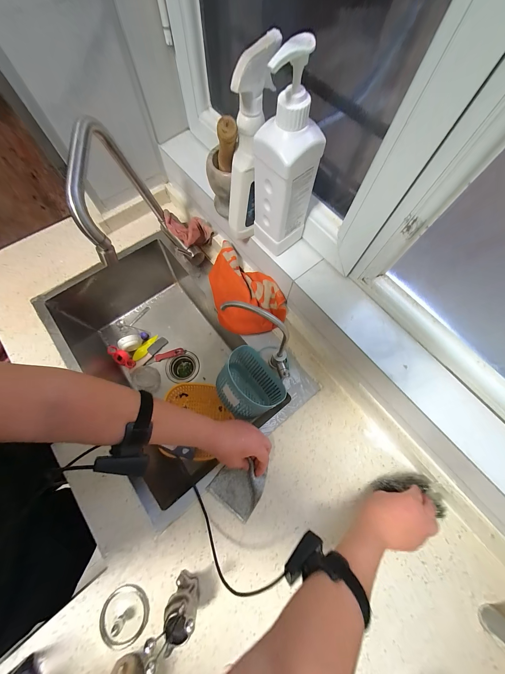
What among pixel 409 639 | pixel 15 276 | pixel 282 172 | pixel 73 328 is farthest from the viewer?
pixel 73 328

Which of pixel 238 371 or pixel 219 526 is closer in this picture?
pixel 219 526

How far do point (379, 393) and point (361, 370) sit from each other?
0.058m

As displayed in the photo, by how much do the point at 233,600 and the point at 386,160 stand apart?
744mm

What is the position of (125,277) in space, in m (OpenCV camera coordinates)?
(-0.430, -0.202, 0.775)

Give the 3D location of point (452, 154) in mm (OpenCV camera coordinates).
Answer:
(215, -196, 246)

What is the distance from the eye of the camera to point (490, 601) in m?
0.416

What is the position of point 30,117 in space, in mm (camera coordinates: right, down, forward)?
(-472, -467, 487)

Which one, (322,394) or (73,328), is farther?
(73,328)

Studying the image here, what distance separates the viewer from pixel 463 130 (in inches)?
8.98

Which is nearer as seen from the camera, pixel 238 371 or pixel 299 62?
pixel 299 62

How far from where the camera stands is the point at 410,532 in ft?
1.229

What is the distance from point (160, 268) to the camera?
799mm

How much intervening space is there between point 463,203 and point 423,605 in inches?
26.01

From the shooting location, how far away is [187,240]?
1.868ft

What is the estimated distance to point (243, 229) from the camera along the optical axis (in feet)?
1.576

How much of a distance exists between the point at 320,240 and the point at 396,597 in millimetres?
694

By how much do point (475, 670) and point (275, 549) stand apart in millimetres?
367

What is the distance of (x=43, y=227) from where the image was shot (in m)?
0.646

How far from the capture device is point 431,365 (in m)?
0.414

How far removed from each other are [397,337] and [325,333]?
0.456 feet

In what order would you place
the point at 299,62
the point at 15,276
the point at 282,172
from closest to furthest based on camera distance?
the point at 299,62 < the point at 282,172 < the point at 15,276

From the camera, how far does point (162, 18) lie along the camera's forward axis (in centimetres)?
39.6
